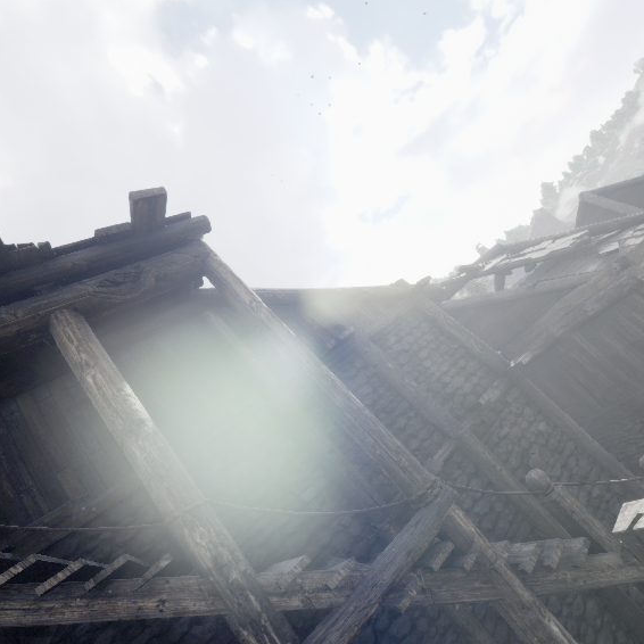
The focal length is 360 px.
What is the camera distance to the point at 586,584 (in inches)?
170

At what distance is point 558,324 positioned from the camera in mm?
10615

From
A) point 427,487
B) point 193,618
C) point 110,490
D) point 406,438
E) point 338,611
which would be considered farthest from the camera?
point 406,438

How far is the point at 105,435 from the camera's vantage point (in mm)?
5870

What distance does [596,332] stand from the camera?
32.8ft

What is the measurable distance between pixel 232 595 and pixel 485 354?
7.57 m

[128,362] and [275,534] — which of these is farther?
[128,362]

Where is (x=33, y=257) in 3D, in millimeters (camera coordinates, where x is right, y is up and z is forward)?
(-3767, 831, 4599)

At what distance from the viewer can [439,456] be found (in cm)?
711

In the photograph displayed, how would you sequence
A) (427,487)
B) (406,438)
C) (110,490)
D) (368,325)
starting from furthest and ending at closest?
(368,325), (406,438), (110,490), (427,487)

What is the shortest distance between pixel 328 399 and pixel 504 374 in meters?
5.71

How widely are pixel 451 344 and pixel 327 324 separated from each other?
317 centimetres

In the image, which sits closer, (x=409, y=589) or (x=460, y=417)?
(x=409, y=589)

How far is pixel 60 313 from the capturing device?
457 centimetres

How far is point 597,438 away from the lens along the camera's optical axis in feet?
36.0

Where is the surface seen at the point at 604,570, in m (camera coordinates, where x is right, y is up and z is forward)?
(3.38, -2.99, 4.48)

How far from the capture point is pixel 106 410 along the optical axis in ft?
13.3

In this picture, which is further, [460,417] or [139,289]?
[460,417]

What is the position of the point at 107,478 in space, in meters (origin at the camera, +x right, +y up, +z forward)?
(-3.37, -2.46, 5.54)

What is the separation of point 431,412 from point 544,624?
12.9 feet

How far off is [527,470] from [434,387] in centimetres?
236

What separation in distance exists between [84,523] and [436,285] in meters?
9.15

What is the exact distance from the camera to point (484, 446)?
7407mm
